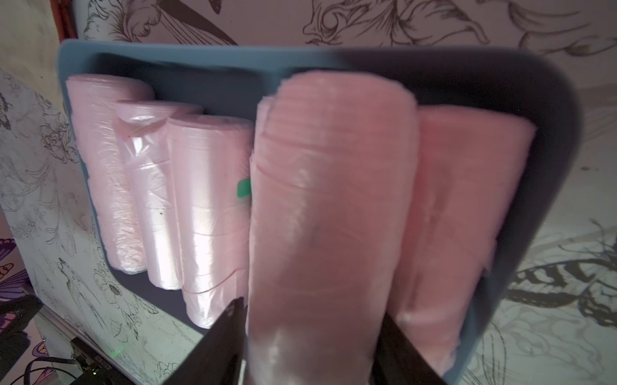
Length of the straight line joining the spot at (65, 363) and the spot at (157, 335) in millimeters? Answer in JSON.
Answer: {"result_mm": 335}
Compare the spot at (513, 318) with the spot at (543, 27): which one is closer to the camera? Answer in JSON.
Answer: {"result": "spot at (543, 27)"}
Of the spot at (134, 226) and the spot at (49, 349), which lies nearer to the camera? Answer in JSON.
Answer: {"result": "spot at (134, 226)"}
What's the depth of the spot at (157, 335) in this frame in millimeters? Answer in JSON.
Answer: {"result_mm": 297}
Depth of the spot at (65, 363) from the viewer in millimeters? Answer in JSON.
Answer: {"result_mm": 431}
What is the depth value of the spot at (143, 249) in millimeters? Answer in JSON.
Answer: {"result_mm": 165}
